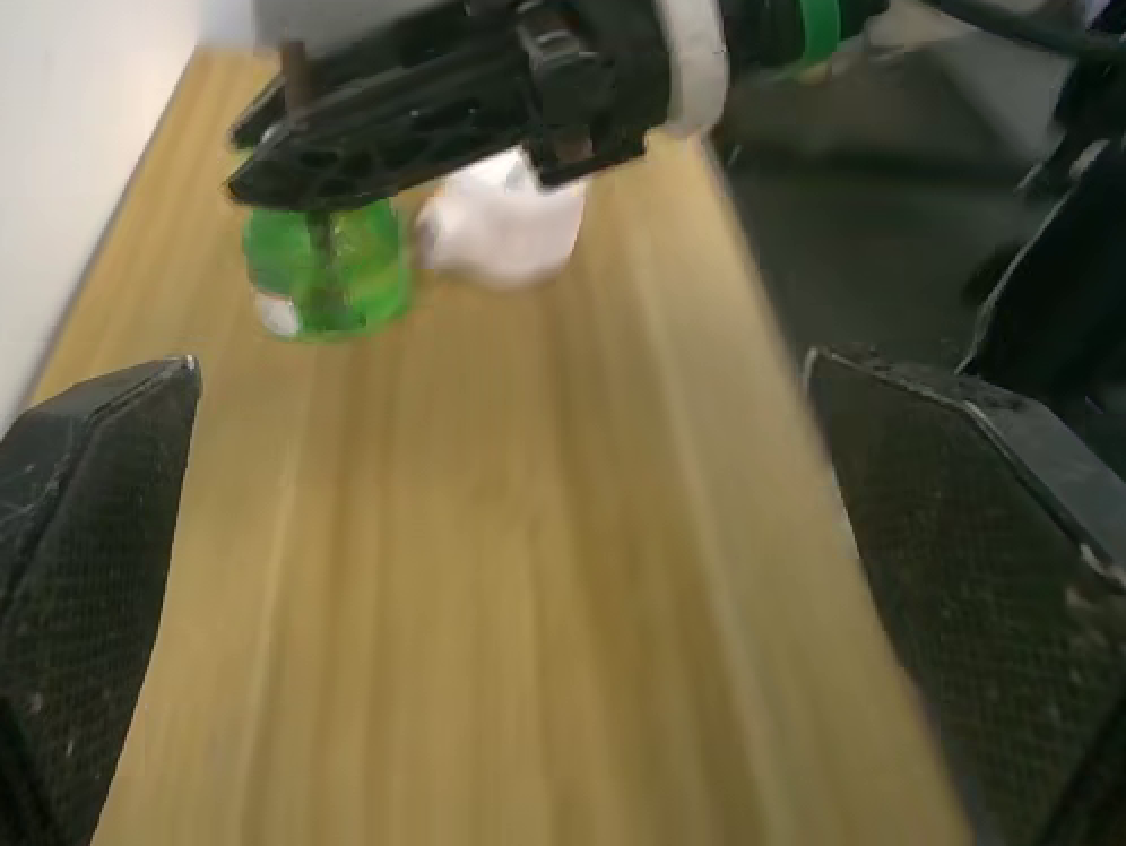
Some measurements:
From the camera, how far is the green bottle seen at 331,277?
23.5 centimetres
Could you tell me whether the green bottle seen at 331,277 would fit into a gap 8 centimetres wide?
yes
